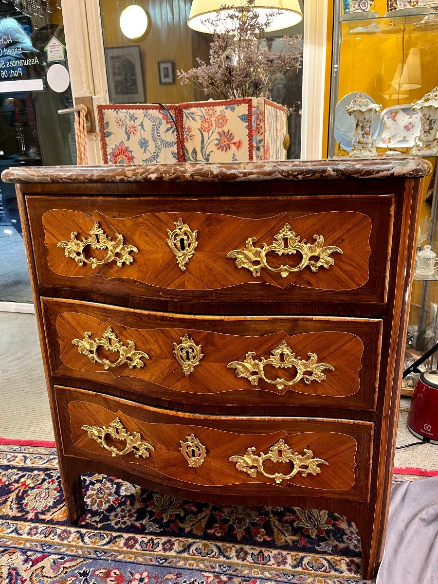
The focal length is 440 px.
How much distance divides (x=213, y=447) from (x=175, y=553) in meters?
0.39

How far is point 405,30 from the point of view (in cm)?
178

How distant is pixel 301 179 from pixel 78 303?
60 cm

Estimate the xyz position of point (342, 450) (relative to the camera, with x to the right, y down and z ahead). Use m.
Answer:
(0.28, 0.35, 0.99)

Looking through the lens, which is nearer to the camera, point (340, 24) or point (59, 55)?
point (340, 24)

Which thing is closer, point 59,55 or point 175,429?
point 175,429

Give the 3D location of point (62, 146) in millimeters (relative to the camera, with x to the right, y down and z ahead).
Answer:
(-968, -899, 2744)

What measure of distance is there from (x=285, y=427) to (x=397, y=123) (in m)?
1.41

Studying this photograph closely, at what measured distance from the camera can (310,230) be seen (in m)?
0.86

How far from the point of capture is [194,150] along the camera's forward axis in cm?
139

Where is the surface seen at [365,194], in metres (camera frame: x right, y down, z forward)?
(0.27, -0.18, 0.82)

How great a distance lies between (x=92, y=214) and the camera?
978 millimetres

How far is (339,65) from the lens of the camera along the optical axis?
1823 millimetres

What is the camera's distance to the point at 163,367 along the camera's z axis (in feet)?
3.32

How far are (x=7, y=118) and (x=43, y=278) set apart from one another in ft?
7.41

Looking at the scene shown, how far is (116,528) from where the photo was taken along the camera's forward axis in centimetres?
128

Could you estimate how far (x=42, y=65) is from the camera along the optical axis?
105 inches

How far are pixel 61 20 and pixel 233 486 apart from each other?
2.66 metres

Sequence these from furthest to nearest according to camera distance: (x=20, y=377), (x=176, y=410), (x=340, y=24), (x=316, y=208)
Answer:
(x=20, y=377), (x=340, y=24), (x=176, y=410), (x=316, y=208)

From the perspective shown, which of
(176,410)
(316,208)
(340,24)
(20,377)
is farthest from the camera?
(20,377)

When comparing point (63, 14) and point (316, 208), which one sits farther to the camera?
point (63, 14)

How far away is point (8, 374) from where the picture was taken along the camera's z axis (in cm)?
230

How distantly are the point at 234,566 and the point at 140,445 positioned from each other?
1.34 ft
